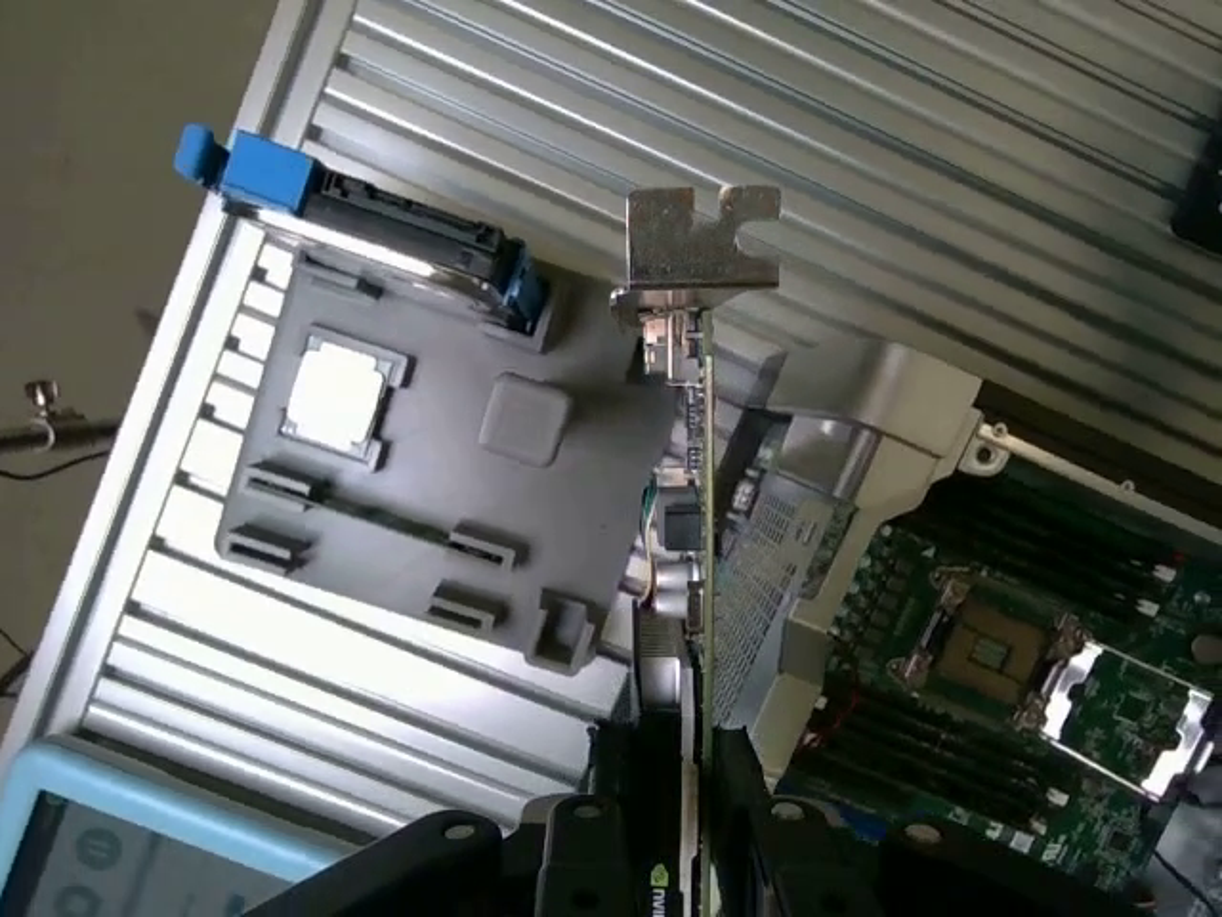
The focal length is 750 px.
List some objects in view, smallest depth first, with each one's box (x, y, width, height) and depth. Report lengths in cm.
blue and black connector: [174, 124, 374, 208]; 24.5 cm
light blue touchscreen tablet: [0, 737, 351, 180]; 39.0 cm
white square chip: [286, 342, 100, 111]; 39.1 cm
green computer motherboard: [779, 460, 443, 430]; 41.0 cm

